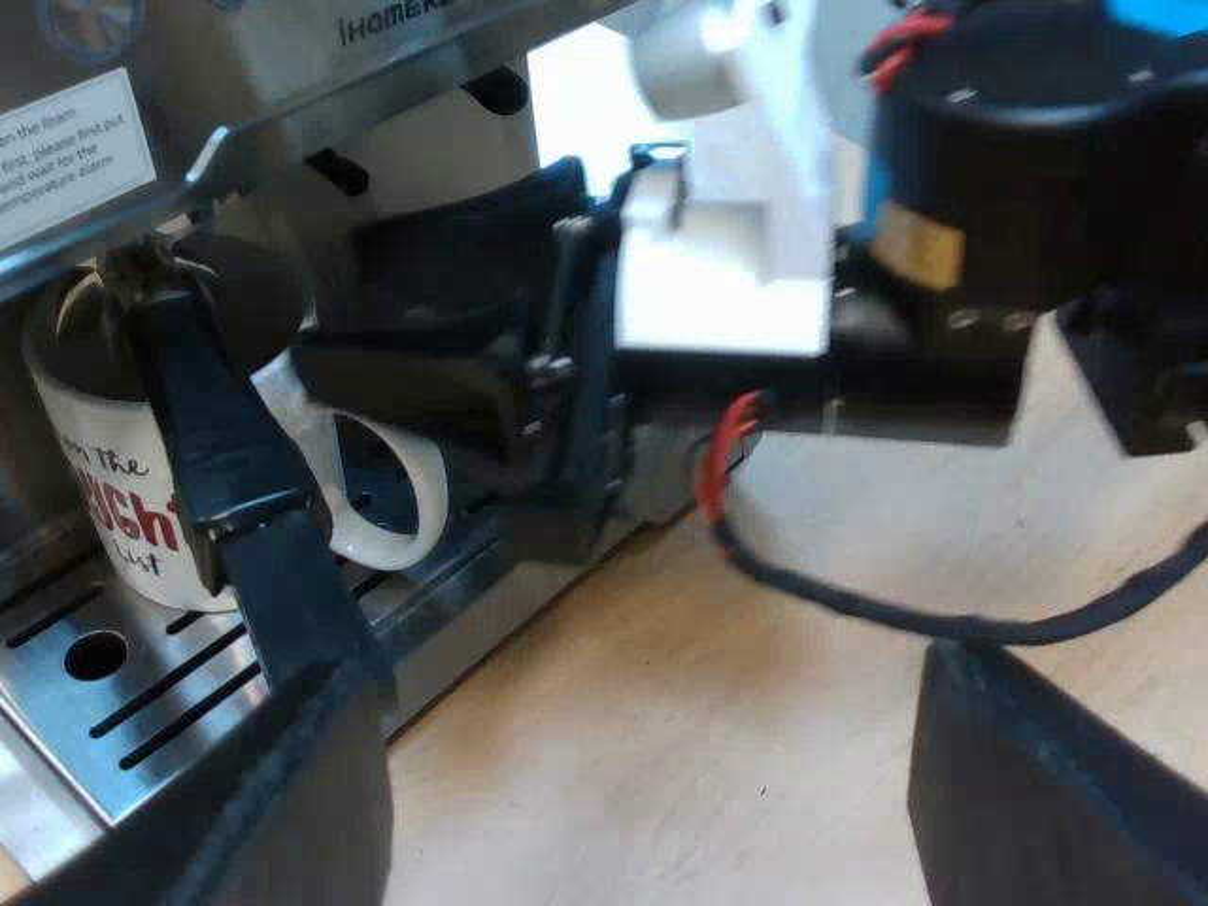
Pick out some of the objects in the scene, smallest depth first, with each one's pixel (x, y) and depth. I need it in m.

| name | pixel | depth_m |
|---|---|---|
| silver espresso machine | [289, 127] | 0.250 |
| white mug | [114, 448] | 0.319 |

